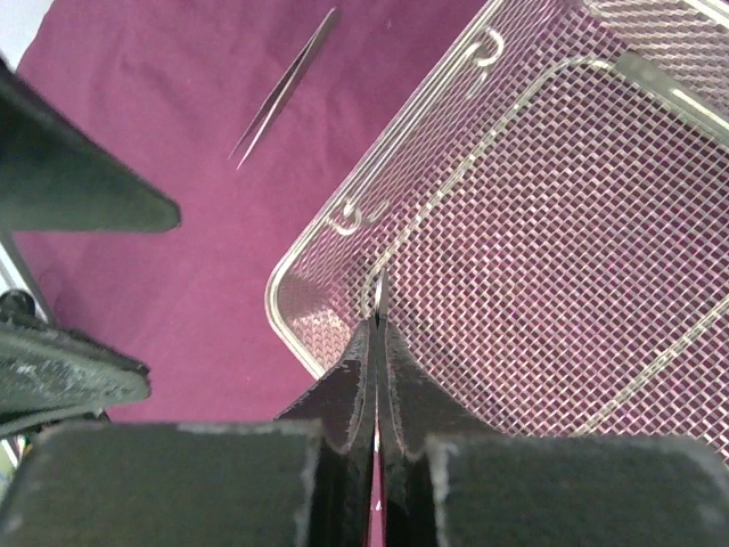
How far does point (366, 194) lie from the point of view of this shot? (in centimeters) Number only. 26.0
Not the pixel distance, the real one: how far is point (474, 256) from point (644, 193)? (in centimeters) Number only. 9.8
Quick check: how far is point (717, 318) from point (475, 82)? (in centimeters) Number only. 17.6
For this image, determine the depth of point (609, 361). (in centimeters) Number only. 26.4
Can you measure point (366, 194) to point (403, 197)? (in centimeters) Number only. 5.0
